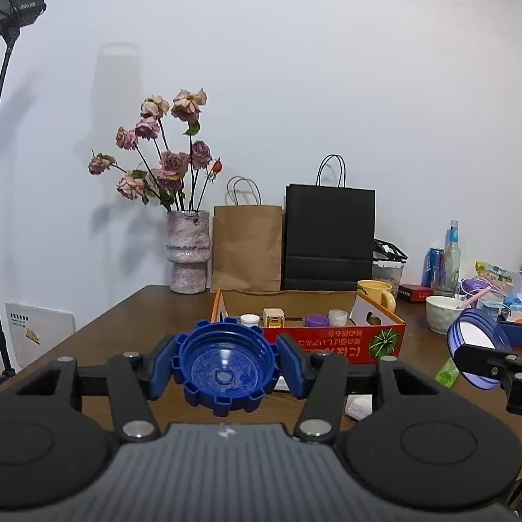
1. With sorted(objs, key=lambda o: o.x), would the red cardboard box at [372, 333] appear before or after a detection at the image's centre column?
after
2. Suppose you trimmed away the left half of the picture. Would most of the red cardboard box at [372, 333] remain?
yes
